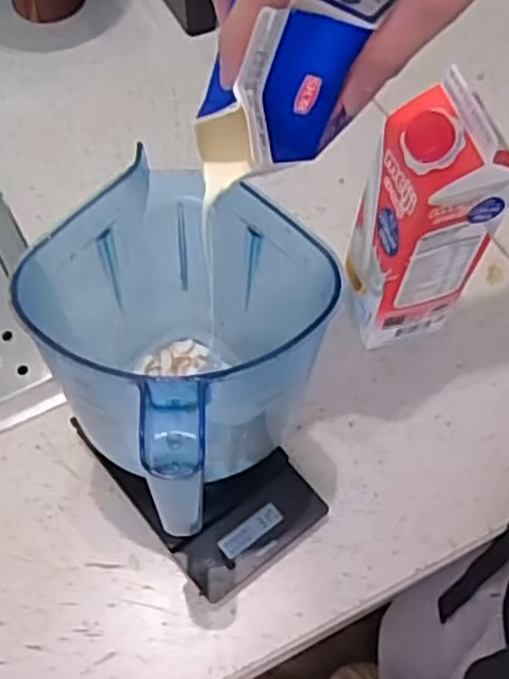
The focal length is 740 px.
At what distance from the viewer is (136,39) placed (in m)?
0.826

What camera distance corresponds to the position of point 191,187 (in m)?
0.470

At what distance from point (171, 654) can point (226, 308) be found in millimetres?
259

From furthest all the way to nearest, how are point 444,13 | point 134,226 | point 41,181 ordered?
point 41,181 → point 134,226 → point 444,13

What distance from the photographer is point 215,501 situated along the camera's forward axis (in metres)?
0.562

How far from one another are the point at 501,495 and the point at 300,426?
168 millimetres

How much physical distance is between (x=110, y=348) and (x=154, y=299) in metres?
0.049

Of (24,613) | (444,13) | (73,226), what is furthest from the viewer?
(24,613)

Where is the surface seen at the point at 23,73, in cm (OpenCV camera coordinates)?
(-24.5, -27.8, 79.2)

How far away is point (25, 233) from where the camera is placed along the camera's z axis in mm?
704

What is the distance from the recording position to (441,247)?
54.8 cm

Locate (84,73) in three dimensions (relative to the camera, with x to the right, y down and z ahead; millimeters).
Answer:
(-180, -276, 793)

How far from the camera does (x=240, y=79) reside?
347 millimetres

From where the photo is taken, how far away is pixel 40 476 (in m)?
0.586

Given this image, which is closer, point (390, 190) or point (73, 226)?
point (73, 226)

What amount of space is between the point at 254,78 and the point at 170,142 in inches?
16.72

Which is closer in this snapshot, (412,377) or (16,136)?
(412,377)

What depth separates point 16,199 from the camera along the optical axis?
0.718m

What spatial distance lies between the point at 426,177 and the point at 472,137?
0.034 metres

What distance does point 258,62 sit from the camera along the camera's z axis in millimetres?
346

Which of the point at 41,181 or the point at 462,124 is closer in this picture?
the point at 462,124

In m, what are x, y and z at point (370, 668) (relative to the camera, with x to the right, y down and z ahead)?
(0.189, 0.534, 1.166)

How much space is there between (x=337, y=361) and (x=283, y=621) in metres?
0.227
